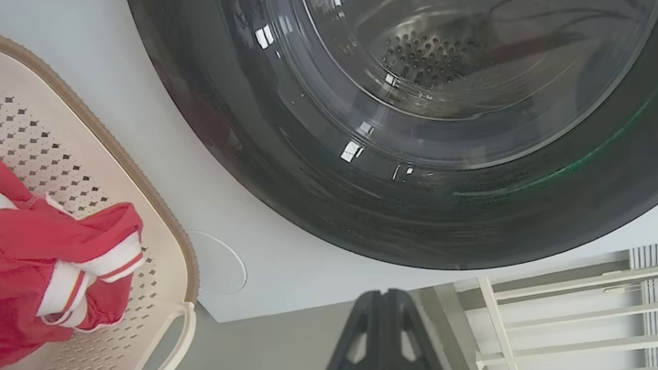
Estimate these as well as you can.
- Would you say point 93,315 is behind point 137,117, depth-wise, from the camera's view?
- no
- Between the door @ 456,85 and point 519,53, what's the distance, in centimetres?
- approx. 5.6 centimetres
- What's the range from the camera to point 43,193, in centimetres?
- approx. 44.3 centimetres
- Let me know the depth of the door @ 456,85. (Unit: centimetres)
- approx. 38.7 centimetres
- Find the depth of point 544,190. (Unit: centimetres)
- approx. 36.5 centimetres
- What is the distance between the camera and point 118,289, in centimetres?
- approx. 38.4 centimetres
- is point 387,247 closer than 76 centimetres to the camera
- yes
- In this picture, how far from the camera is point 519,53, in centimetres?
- approx. 35.4 centimetres
